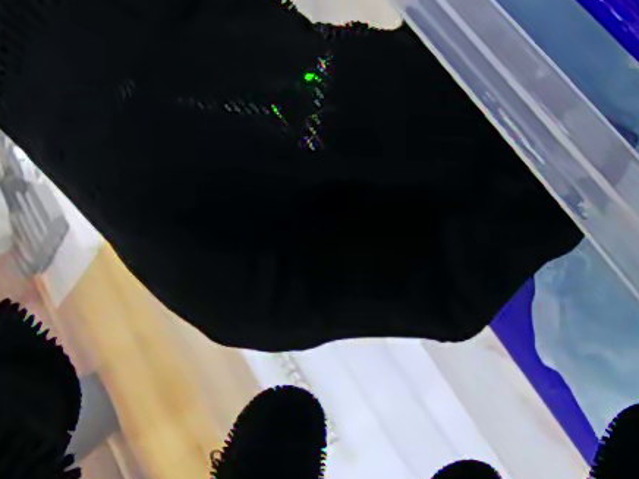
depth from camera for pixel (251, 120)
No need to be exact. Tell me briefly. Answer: The distance between the lens and pixel (251, 120) is 14 cm.
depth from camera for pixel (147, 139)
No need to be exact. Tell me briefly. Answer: The distance between the lens and pixel (147, 139) is 14 cm.
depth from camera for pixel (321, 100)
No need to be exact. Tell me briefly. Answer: The distance between the lens and pixel (321, 100) is 14 cm.
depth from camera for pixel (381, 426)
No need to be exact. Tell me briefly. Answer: The distance between the lens and pixel (381, 426) is 45 cm.
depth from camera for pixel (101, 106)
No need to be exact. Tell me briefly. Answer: The distance between the lens and pixel (101, 106) is 14 cm.
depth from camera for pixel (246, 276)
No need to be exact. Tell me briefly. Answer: The distance between the lens and pixel (246, 276) is 16 cm.
